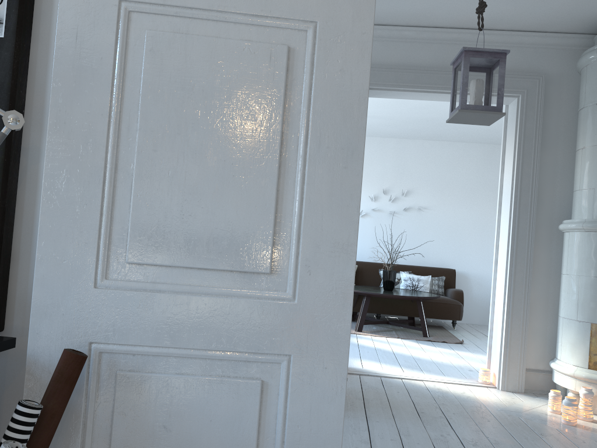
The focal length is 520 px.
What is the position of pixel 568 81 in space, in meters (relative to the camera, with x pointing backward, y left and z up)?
(-4.11, -2.15, 1.21)

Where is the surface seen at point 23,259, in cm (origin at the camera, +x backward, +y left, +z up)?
(-125, 67, -6)

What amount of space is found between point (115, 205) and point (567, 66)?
4143 millimetres

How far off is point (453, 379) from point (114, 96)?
3.84 m

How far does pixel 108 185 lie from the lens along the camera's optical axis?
108cm

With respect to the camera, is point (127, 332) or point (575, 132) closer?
point (127, 332)

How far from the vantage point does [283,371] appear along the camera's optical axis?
110 centimetres

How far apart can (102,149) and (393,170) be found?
737 centimetres

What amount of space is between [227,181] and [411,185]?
7.31 meters

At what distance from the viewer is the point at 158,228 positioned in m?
1.08

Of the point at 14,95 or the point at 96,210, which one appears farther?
the point at 14,95

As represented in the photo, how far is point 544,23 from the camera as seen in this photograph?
3.88 metres

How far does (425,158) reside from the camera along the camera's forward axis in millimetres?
8115

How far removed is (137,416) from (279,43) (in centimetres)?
84

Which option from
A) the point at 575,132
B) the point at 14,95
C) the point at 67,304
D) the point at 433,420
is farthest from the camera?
the point at 575,132

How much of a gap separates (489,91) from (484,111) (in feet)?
0.35

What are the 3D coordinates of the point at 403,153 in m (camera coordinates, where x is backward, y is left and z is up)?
(-8.14, -1.66, 1.26)

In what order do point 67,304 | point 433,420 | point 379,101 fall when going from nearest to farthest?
point 67,304
point 433,420
point 379,101

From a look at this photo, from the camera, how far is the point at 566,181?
4.09m

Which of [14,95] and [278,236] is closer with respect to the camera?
[278,236]

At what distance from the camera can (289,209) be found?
3.65 ft

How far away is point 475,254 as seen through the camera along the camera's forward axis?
26.3 ft

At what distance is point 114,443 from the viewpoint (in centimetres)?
107
